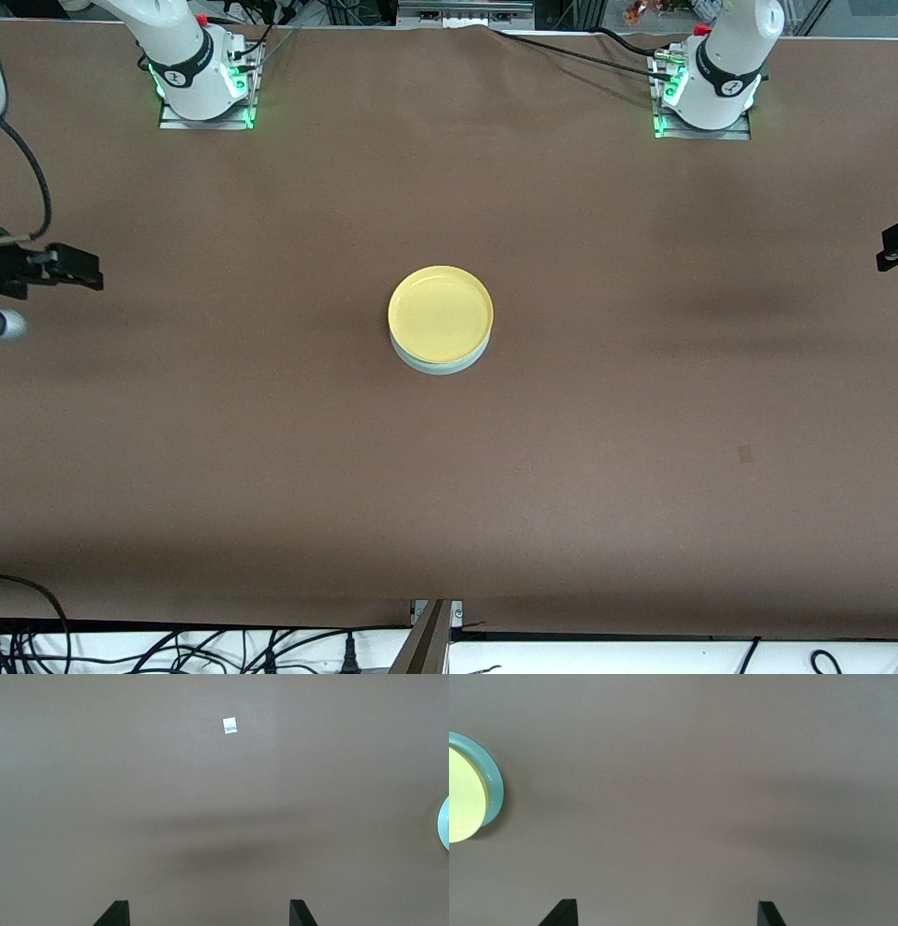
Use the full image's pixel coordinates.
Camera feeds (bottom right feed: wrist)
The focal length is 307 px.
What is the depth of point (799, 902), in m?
0.579
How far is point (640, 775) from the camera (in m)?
0.527
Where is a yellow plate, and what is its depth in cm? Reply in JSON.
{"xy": [454, 793], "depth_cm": 52.4}
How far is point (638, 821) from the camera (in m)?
0.551
